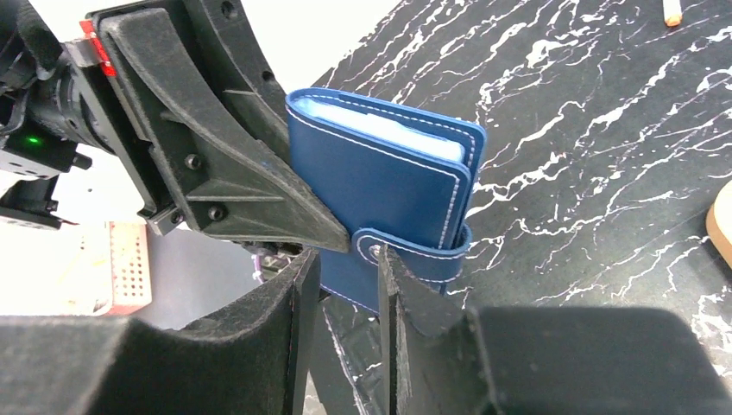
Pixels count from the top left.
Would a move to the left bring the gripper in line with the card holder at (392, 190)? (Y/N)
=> N
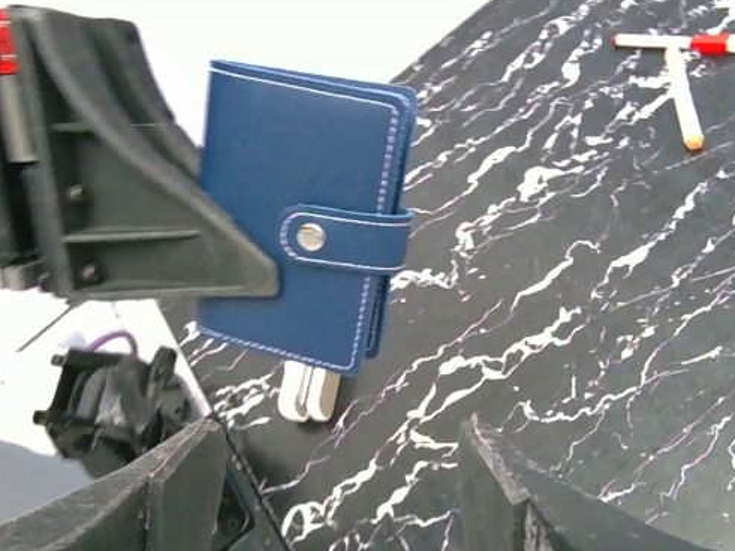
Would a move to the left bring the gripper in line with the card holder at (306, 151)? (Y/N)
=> Y
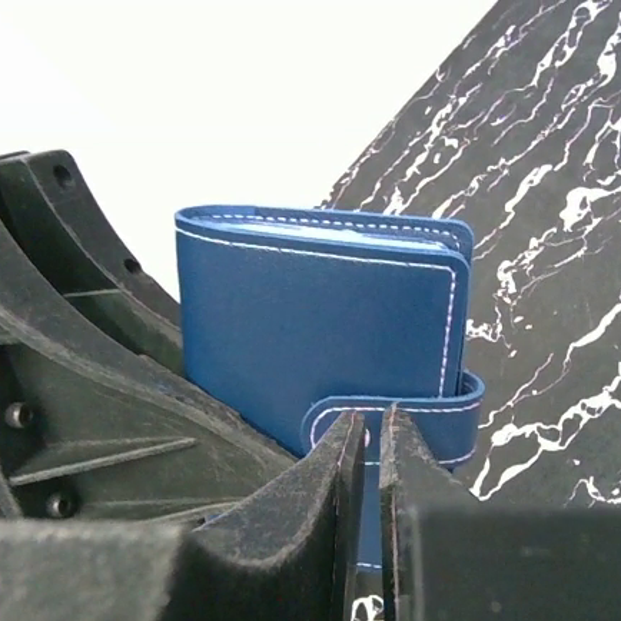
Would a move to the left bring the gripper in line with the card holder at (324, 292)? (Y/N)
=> Y
